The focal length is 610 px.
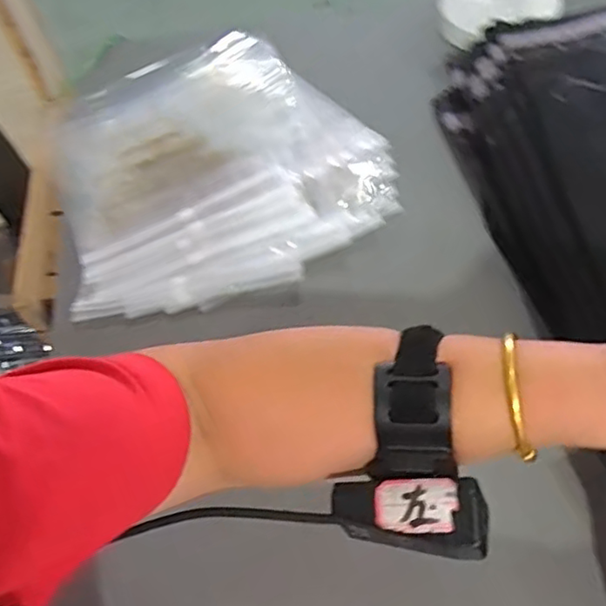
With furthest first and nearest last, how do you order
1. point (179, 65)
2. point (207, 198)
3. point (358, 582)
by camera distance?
point (179, 65) > point (207, 198) > point (358, 582)

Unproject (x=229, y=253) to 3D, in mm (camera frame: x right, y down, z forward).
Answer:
(-62, -42, 519)

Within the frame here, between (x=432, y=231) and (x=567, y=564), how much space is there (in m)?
0.27

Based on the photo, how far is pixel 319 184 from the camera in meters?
0.56

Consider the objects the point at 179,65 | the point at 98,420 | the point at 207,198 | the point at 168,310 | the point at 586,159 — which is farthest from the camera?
the point at 179,65

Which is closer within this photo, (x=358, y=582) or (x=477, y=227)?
(x=358, y=582)

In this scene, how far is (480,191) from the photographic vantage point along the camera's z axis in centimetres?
52.9

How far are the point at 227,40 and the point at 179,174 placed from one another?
19.9cm

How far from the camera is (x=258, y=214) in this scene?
1.760ft

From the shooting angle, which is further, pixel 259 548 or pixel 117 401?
pixel 259 548

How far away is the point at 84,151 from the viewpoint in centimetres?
62.0

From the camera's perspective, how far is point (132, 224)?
1.850 feet

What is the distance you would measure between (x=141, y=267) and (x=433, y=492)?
0.34 meters

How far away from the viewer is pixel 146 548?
1.292ft

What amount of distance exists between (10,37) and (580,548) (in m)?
0.66

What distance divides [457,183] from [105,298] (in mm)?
320

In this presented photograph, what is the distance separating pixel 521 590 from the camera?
0.39 metres

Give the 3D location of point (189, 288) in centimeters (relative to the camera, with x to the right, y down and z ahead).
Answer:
(-9.4, -1.2, 50.7)

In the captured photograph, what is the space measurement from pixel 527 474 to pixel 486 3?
519 millimetres

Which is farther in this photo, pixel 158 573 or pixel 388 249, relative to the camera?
pixel 388 249

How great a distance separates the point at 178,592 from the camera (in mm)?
395

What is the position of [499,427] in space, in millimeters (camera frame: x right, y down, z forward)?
(91, 58, 283)

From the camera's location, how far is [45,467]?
238 mm
